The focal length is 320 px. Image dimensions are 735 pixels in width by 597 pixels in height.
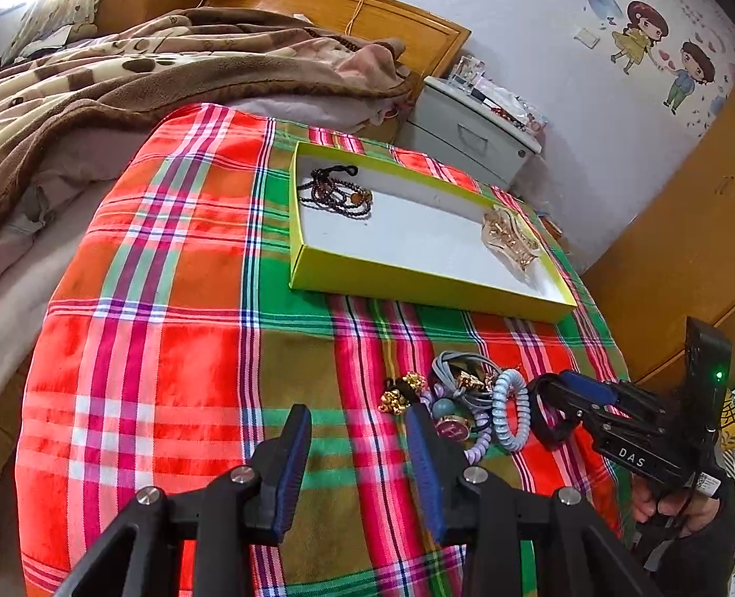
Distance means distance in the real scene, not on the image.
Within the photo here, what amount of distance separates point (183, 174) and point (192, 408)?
0.191 metres

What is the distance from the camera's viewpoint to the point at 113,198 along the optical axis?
180 millimetres

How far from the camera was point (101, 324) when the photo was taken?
0.408 ft

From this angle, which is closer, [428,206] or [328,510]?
[328,510]

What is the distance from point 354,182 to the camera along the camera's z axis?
29.7 centimetres

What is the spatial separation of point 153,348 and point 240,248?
0.089 m

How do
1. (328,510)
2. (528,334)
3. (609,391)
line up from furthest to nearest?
(528,334), (609,391), (328,510)

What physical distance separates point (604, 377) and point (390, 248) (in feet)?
0.948

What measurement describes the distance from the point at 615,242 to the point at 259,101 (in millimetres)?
1505

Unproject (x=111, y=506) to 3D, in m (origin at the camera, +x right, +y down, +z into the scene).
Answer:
(-0.105, 0.081, 0.079)

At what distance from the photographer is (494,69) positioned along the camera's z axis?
1.039 m

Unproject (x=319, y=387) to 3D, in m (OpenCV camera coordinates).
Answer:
(-0.025, 0.045, 0.159)

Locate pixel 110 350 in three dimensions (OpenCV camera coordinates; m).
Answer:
(-0.125, 0.022, 0.119)

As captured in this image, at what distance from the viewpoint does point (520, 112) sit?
0.901 m

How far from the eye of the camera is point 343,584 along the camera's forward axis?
9.8cm

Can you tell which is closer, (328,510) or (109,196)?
(328,510)

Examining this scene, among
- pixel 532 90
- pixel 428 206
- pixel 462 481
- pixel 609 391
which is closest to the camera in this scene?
pixel 462 481

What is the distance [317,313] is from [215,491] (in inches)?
5.16

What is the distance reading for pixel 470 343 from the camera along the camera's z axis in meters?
0.222

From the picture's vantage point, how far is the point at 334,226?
0.245 metres

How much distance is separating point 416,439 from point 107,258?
19.4 cm

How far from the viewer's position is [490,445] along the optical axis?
0.576 ft
